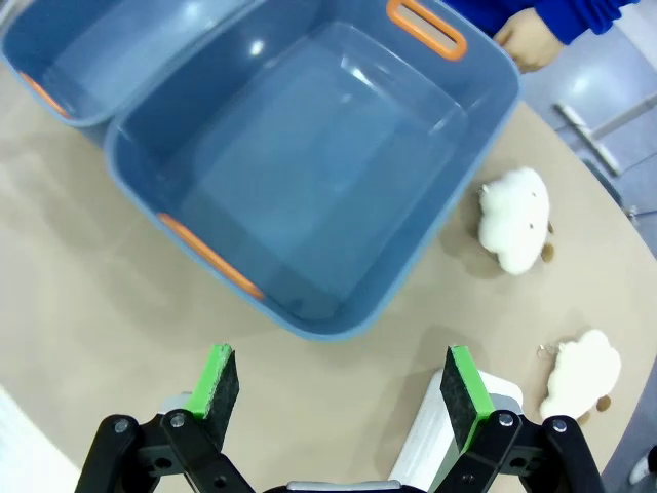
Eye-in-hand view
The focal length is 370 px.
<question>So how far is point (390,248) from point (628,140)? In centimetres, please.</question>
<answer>About 205.8 centimetres.</answer>
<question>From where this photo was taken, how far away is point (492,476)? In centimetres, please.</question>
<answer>About 7.3 centimetres.</answer>
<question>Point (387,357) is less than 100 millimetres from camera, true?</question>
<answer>No.</answer>
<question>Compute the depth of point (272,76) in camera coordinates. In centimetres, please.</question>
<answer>About 31.0 centimetres.</answer>
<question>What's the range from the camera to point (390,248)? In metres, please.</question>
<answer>About 0.285 metres.</answer>
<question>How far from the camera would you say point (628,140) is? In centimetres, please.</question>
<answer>About 146.9 centimetres.</answer>
